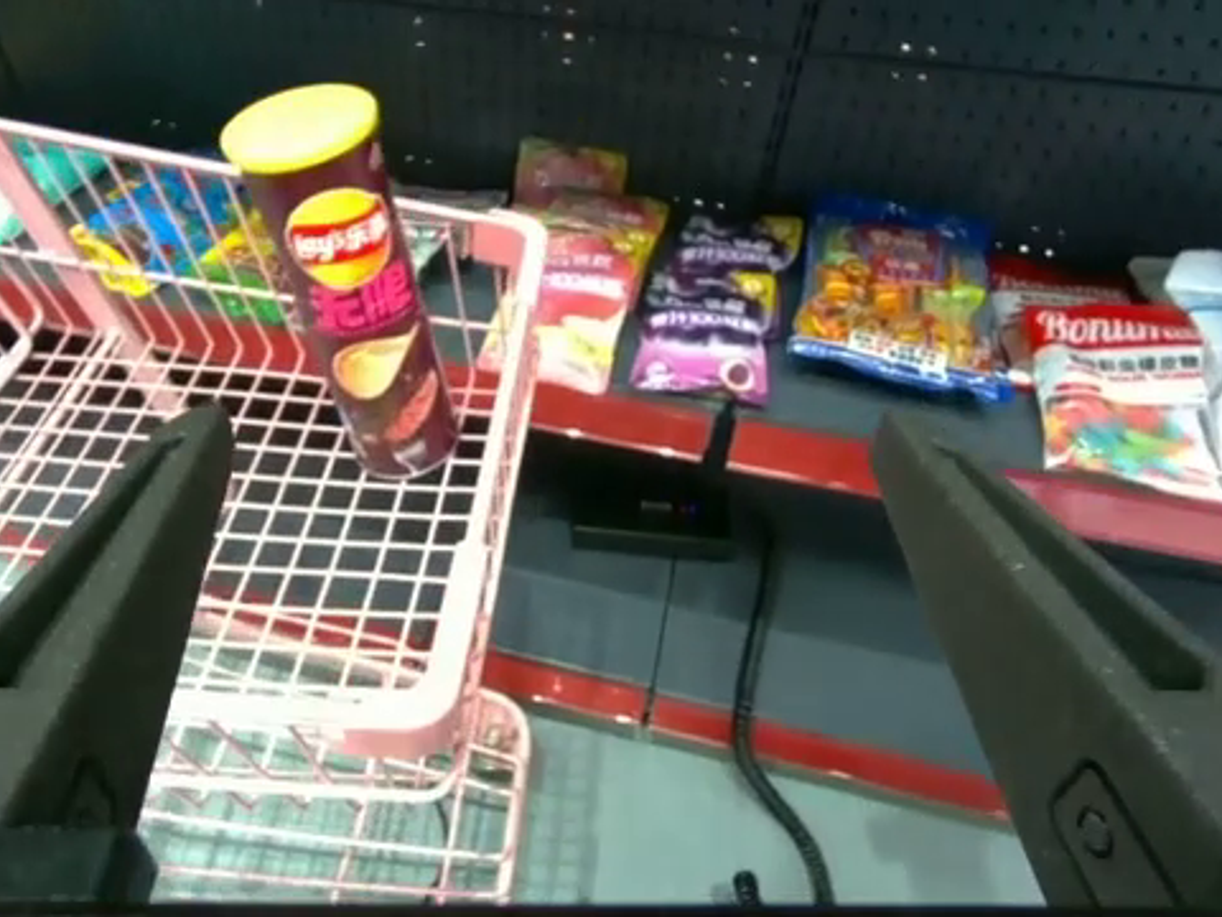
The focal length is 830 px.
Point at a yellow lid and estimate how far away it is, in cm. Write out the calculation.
Position in the image: (306, 123)
Endpoints: (222, 151), (376, 105)
Size in pixels = √((376 - 222)² + (151 - 105)²) = 161 px
Real size ≈ 6.8 cm
Distance = focal length · real size / size in pixels = 830 · 6.8 / 161 = 35.1 cm
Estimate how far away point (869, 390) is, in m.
0.659
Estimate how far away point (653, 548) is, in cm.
101.1
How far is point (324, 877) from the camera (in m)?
0.909
